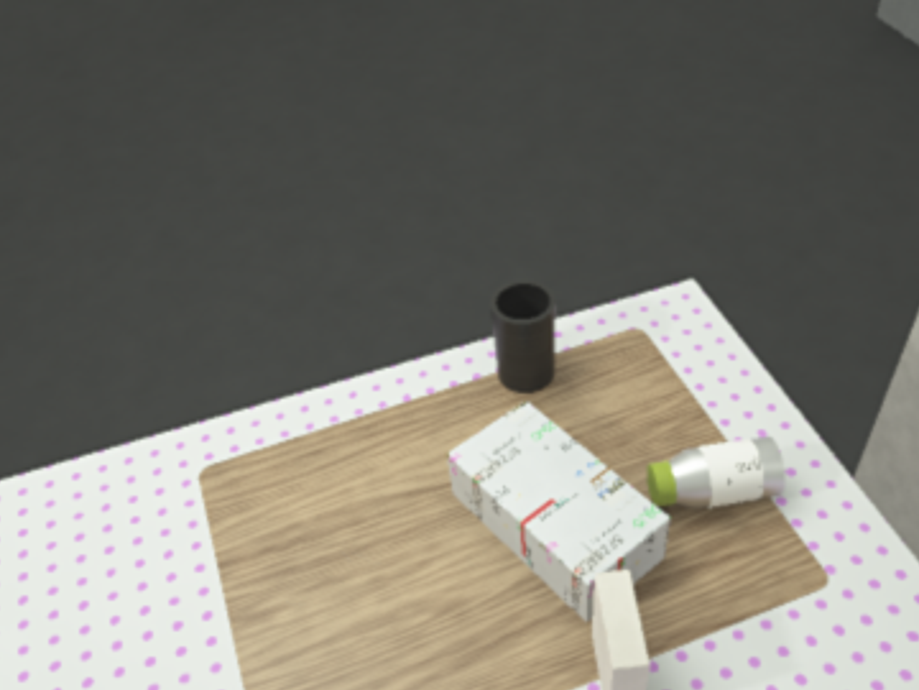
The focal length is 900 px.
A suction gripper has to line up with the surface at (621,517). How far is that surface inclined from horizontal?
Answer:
Approximately 0°
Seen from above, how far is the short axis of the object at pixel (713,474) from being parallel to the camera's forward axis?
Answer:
Approximately 7°
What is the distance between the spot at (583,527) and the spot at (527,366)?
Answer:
Approximately 0.166 m
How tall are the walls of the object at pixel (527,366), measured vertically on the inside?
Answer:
Approximately 0.070 m
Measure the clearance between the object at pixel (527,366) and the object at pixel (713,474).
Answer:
Approximately 0.122 m
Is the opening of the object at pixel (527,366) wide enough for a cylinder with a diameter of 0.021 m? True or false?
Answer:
True
